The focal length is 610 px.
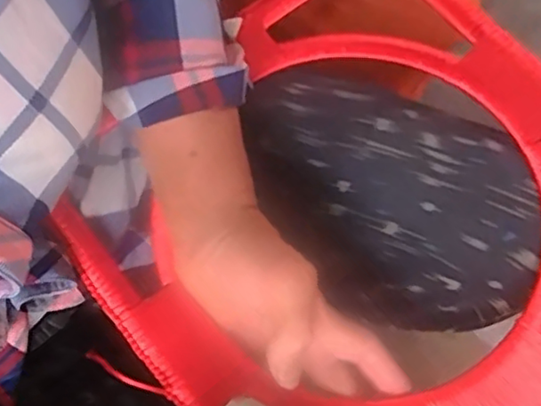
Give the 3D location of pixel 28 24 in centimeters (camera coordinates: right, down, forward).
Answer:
(-10.8, -7.9, 27.0)

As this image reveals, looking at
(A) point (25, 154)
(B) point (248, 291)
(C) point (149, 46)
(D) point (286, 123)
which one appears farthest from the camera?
(D) point (286, 123)

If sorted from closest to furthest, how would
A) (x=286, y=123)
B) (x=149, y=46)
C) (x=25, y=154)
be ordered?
(x=25, y=154), (x=149, y=46), (x=286, y=123)

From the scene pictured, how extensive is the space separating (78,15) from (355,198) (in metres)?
0.209

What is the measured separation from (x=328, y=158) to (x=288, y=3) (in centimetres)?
12.4

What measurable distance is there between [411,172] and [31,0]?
0.828ft

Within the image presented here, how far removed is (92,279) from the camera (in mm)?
368

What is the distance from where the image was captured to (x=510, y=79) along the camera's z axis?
0.441 meters

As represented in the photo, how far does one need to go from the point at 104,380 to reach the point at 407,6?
0.512 metres

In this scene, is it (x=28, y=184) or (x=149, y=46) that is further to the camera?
(x=149, y=46)

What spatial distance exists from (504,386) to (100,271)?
10.16 inches

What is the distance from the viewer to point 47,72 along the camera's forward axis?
289 mm

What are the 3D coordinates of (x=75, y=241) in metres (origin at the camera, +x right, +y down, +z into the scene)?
(-0.121, 0.024, 0.370)

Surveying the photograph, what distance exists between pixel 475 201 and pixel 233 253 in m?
0.173

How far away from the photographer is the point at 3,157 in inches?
11.05

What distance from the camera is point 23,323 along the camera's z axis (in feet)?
1.131

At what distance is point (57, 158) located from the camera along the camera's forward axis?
0.310 meters

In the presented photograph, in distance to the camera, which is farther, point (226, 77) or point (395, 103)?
point (395, 103)

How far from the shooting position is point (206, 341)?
0.374 metres

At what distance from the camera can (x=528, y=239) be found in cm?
40.9

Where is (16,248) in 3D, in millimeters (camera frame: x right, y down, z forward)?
(-124, 22, 289)

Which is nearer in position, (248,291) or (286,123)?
(248,291)

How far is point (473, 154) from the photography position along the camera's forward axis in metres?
0.421
